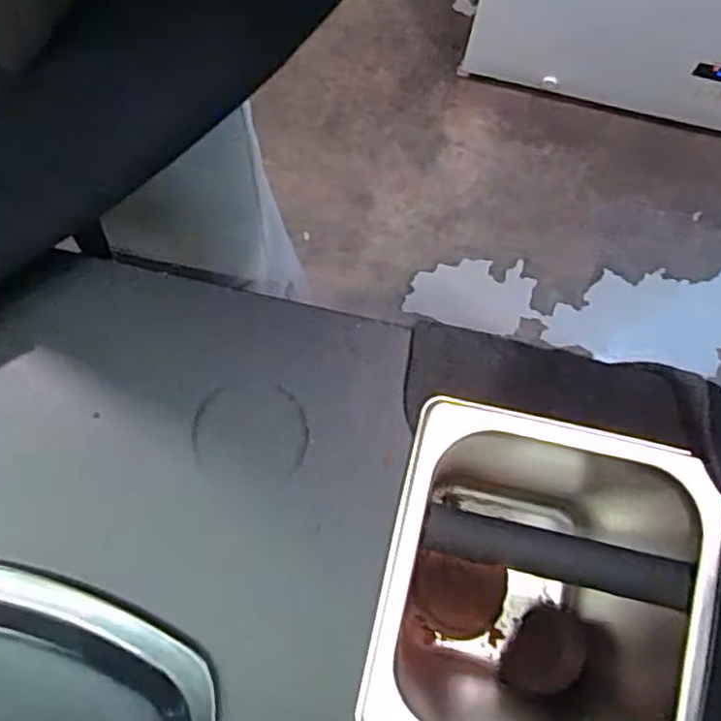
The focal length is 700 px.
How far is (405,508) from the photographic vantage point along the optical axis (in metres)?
0.361

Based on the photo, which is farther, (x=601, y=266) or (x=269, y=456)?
(x=601, y=266)

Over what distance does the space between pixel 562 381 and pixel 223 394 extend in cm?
18.3

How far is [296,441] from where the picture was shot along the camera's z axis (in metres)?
0.371

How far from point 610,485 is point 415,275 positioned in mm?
949

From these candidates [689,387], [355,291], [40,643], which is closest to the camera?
[40,643]

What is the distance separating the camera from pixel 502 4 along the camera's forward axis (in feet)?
4.722

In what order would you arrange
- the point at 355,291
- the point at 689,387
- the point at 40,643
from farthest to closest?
the point at 355,291 > the point at 689,387 > the point at 40,643

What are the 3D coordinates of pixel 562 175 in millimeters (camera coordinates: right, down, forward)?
(396, -362, 1446)

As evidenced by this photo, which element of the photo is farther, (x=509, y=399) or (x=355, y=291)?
(x=355, y=291)

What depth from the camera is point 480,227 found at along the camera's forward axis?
1.423 m

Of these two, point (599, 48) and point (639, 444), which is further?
point (599, 48)

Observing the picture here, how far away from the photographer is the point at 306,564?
358mm

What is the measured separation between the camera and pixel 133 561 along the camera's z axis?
355 mm

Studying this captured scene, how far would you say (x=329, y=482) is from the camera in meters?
0.366

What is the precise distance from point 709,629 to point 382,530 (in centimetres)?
16.5

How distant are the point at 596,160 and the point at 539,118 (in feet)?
0.470

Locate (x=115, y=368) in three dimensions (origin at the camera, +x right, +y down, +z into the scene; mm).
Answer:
(-135, 5, 382)

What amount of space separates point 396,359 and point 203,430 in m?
0.111

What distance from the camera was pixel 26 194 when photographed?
32.8 cm

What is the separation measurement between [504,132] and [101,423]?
125.9 centimetres

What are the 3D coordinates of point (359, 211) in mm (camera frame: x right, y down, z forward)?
(-4, -297, 1441)

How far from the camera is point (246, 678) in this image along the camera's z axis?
0.340m
